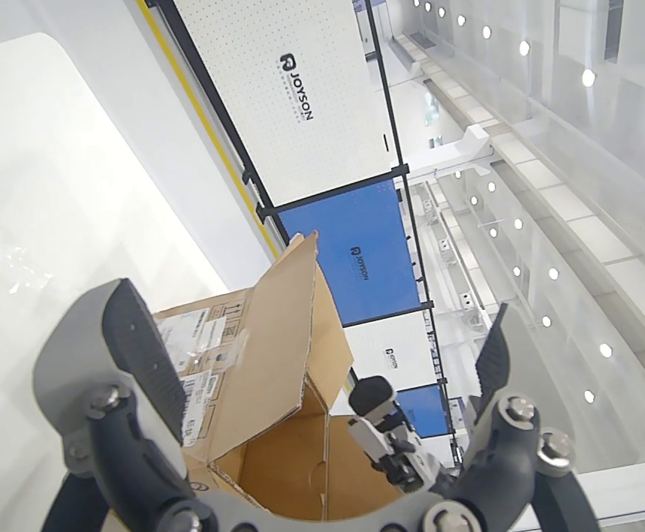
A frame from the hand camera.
the spot at pixel (x=390, y=279) camera range: 324 cm
the spot at pixel (x=302, y=278) camera depth: 36 cm
the spot at pixel (x=625, y=92) depth from viewpoint: 456 cm
